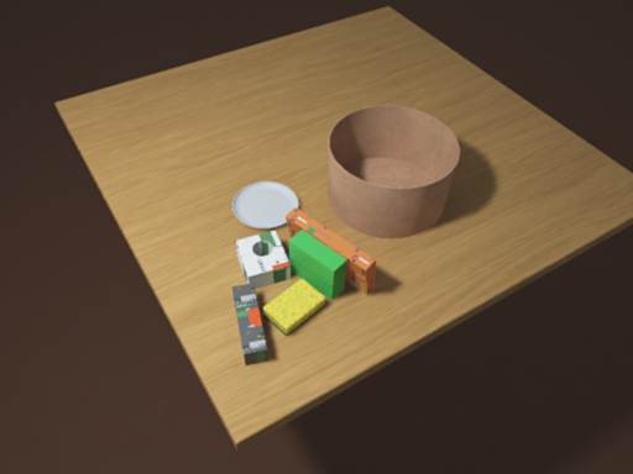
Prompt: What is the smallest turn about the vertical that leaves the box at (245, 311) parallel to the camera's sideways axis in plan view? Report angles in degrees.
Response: 76 deg.

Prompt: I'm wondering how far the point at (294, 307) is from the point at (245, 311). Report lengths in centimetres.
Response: 8.2 centimeters.

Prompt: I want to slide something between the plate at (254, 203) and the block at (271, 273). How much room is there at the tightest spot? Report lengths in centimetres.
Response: 3.5 centimeters.

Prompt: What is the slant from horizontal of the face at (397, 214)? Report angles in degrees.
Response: 89 deg.

